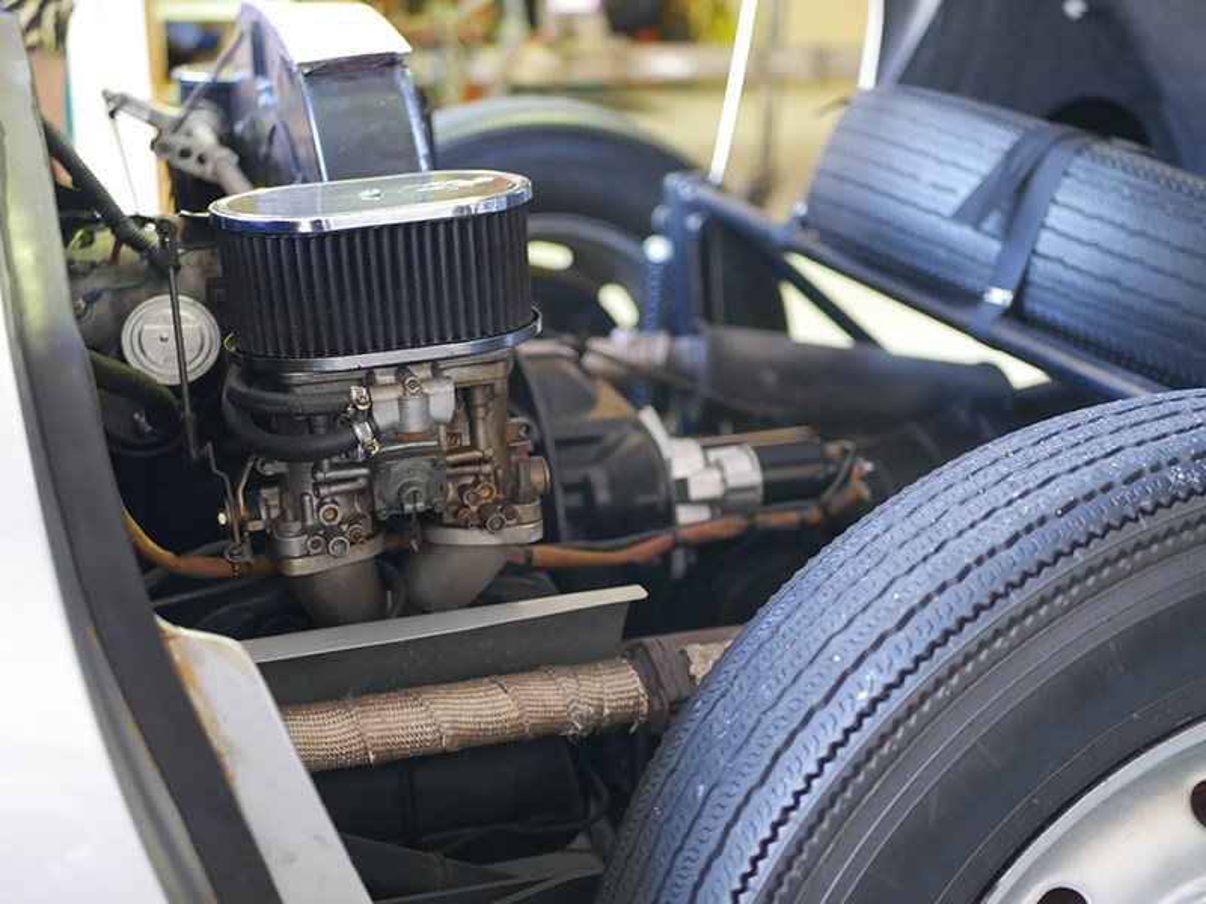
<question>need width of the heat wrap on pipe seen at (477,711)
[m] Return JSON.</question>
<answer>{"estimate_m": 0.04}</answer>
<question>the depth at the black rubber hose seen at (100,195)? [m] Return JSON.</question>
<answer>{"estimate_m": 1.27}</answer>
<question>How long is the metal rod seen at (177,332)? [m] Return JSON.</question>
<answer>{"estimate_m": 0.15}</answer>
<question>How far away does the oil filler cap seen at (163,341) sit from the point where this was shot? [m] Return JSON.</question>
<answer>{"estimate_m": 1.29}</answer>
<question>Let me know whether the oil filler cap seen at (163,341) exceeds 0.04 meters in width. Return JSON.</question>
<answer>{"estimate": true}</answer>
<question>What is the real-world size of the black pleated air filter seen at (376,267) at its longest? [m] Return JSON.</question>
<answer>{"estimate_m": 0.17}</answer>
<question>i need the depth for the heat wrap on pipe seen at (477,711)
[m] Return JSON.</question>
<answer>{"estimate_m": 1.23}</answer>
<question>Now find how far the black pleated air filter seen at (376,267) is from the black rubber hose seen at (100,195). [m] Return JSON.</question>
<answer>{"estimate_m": 0.21}</answer>
